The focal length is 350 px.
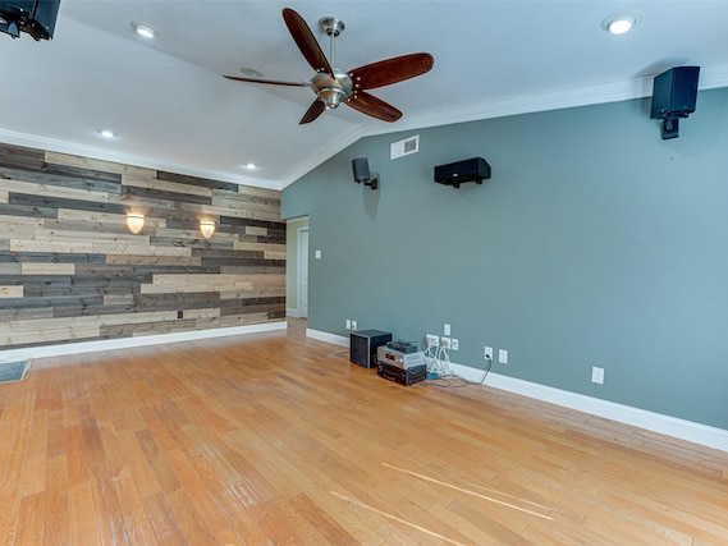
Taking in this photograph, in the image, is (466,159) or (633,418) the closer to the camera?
(633,418)

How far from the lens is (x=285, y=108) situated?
3.92m

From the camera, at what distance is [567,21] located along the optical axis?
2.12 m

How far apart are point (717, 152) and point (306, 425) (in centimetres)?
353

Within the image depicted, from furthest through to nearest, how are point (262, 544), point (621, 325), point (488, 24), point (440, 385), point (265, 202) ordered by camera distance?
point (265, 202), point (440, 385), point (621, 325), point (488, 24), point (262, 544)

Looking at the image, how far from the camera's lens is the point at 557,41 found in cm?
234

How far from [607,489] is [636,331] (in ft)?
4.28

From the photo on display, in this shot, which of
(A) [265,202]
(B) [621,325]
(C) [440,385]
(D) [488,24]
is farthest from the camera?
(A) [265,202]

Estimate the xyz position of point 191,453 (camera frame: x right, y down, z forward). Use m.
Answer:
(-1.10, 1.16, 2.29)

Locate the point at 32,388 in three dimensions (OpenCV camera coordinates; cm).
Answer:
(-312, 109, 344)

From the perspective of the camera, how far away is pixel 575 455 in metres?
2.22

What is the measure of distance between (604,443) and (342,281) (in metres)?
3.60

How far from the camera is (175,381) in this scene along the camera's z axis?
3628 mm

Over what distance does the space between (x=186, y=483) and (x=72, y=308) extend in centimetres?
390

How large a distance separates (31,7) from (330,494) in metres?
2.54

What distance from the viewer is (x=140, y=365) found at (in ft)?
13.8

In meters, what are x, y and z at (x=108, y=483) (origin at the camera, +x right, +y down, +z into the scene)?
(-1.40, 1.16, 1.98)

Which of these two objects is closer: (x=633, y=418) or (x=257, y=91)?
(x=633, y=418)

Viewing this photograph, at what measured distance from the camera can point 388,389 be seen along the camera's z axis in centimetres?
343

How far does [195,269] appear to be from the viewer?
5.60m

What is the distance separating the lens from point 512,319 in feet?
10.8

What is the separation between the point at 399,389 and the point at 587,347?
172cm
